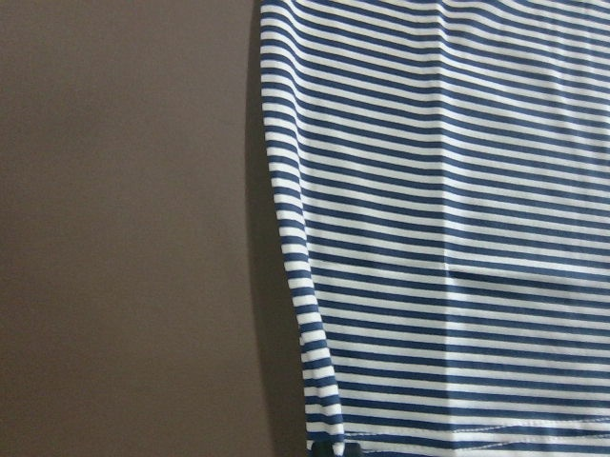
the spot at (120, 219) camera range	0.172 meters
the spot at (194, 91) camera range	0.185 meters
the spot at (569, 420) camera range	0.199 meters
